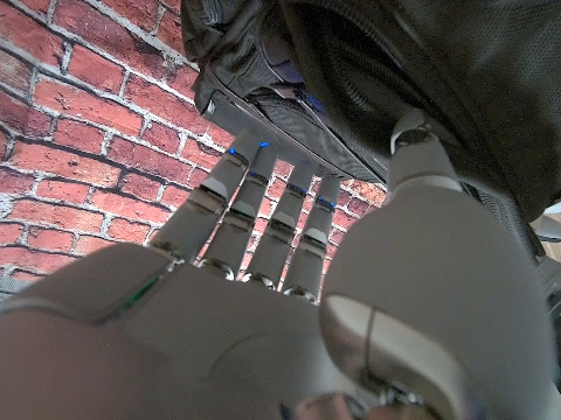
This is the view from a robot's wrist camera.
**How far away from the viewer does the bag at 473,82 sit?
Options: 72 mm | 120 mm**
120 mm

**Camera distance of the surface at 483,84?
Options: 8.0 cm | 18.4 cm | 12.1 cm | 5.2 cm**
12.1 cm

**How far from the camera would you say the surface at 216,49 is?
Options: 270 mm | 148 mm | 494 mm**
270 mm

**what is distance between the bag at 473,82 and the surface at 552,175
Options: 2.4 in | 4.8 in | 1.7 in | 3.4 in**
3.4 in

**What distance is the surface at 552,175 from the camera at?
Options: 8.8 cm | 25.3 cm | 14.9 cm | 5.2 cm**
14.9 cm

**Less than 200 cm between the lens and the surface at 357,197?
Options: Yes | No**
Yes

